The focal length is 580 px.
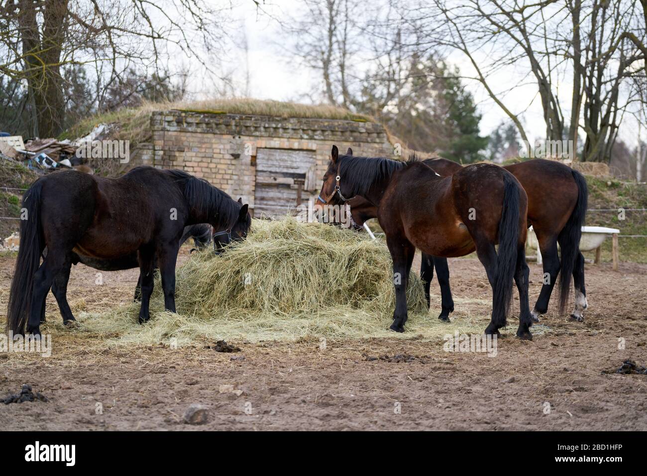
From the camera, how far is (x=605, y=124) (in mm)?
20156

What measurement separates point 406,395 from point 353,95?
28.1 m

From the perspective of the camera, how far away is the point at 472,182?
5.24 meters

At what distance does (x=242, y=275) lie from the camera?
6.60 meters

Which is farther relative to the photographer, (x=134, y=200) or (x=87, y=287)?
(x=87, y=287)

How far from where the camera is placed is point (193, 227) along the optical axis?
773 cm

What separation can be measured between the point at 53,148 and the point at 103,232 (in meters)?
11.0

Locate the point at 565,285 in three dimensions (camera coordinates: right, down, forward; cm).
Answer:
(266, 52, 633)

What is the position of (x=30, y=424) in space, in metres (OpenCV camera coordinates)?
(-1.54, 0.98, 3.02)

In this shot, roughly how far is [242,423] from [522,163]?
526 cm

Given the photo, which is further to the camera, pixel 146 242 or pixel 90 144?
pixel 90 144

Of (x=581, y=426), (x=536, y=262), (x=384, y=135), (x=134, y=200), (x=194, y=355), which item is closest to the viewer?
(x=581, y=426)

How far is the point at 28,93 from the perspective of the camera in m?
17.4

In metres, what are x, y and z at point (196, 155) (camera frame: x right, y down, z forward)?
(-3.32, -2.17, 15.09)

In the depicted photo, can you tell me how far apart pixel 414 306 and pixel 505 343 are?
1678 millimetres

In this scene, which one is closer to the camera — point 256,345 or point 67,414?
point 67,414

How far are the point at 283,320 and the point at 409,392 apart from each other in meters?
2.60

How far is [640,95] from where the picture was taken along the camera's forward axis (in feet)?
64.1

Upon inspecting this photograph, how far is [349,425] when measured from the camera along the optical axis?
3057 mm

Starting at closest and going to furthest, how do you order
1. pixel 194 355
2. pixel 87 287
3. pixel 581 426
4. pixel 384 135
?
pixel 581 426, pixel 194 355, pixel 87 287, pixel 384 135

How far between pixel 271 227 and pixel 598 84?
16815mm

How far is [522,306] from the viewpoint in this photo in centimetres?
541

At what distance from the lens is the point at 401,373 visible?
13.8ft
